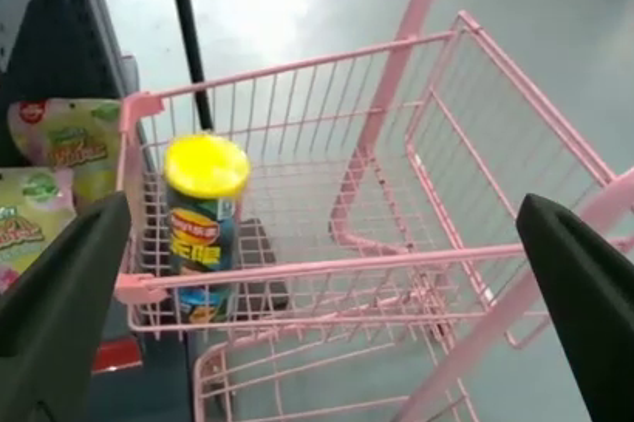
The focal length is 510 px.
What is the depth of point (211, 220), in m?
0.413
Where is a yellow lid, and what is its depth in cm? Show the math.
Location: (207, 164)
Endpoints: (166, 162), (249, 169)
Span in pixels = √((249 − 166)² + (169 − 162)²) = 83 px
Real span ≈ 6.6 cm
Distance from the camera = focal length × real span / span in pixels = 510 × 6.6 / 83 = 40.6 cm
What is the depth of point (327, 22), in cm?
229.8
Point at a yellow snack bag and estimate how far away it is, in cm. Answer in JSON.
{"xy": [0, 209], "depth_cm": 58.4}
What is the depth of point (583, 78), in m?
2.029
